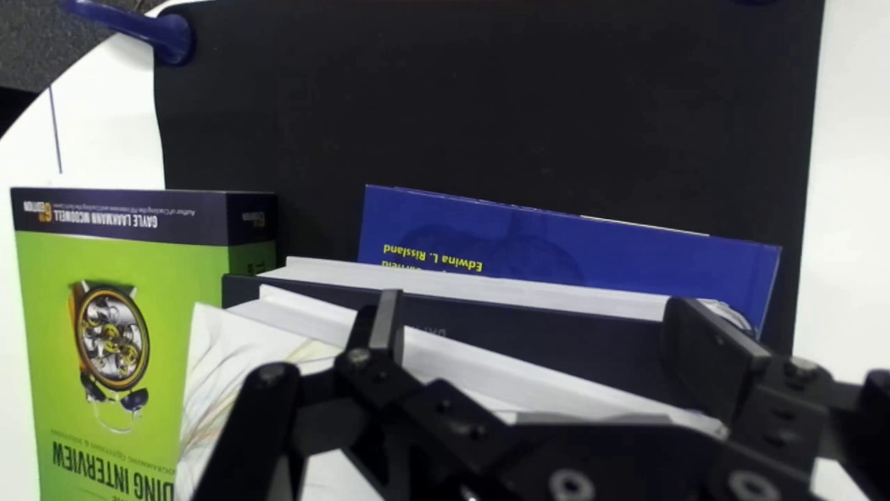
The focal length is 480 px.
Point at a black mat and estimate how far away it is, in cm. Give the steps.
Location: (486, 105)
Edge pixels: (157, 115), (807, 175)
Apparent span = √((807 - 157)² + (175 - 115)²) = 653 px
Physical span ≈ 38.0 cm
Depth = focal length × physical span / apparent span = 480 × 38.0 / 653 = 27.9 cm
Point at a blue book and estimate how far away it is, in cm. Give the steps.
Location: (599, 243)
Edge pixels: (362, 223), (771, 291)
Apparent span = √((771 - 362)² + (291 - 223)²) = 415 px
Physical span ≈ 18.5 cm
Depth = focal length × physical span / apparent span = 480 × 18.5 / 415 = 21.4 cm
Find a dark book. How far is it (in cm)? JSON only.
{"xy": [542, 335], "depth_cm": 17.2}
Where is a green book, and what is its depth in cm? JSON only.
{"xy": [126, 272], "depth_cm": 28.9}
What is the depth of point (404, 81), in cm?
26.8
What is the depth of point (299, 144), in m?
0.295
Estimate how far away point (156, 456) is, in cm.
29.3
